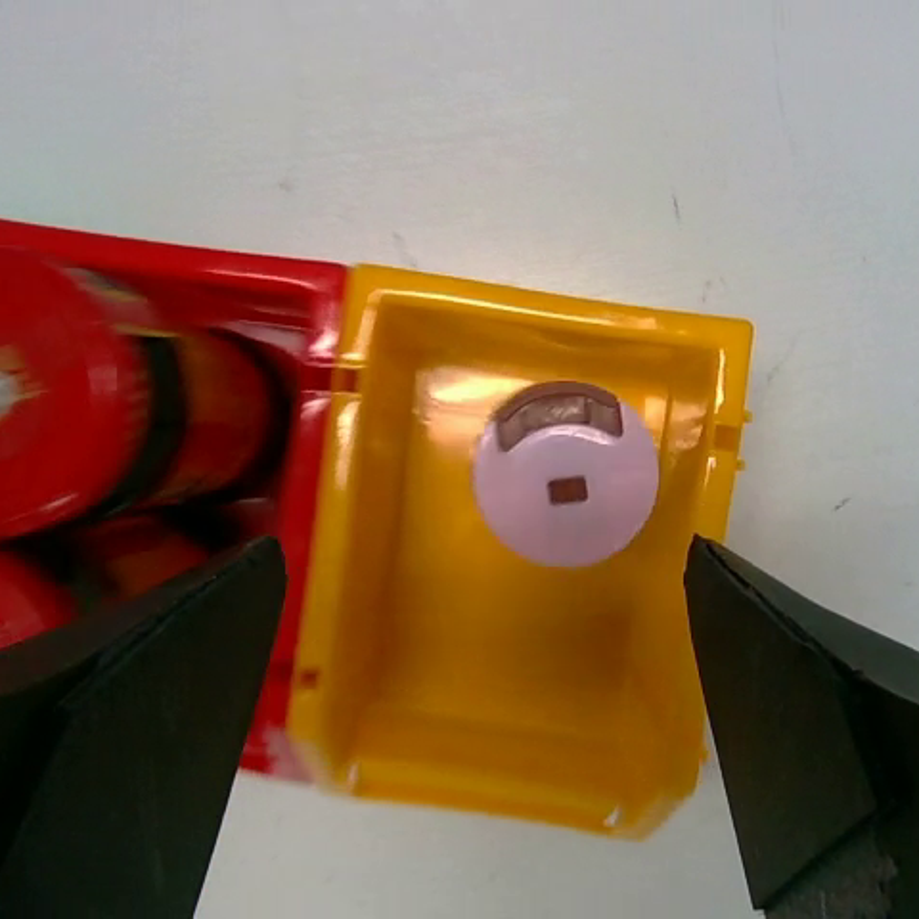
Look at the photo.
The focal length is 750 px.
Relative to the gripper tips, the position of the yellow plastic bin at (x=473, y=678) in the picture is lower.
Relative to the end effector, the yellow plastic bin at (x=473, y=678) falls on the left.
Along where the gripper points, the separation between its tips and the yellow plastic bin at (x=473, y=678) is 4.3 centimetres.
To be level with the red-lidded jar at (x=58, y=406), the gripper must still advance 3.4 centimetres.
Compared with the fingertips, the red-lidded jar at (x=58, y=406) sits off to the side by 9.6 centimetres to the left.
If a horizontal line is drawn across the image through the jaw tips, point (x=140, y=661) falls below it.
